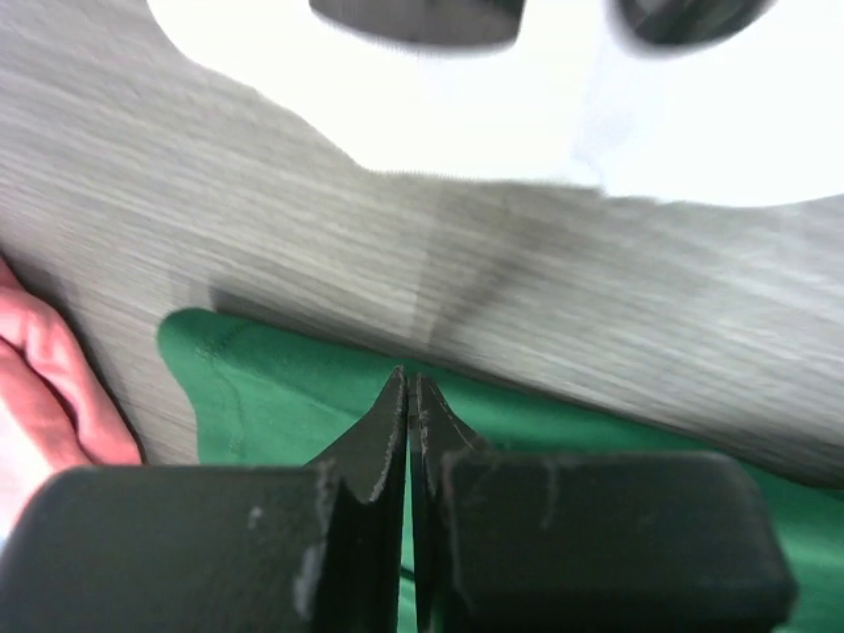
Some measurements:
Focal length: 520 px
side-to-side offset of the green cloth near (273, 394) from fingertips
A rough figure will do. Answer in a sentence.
In the left-right direction, the green cloth near (273, 394) is displaced from the claw by 4 cm to the left.
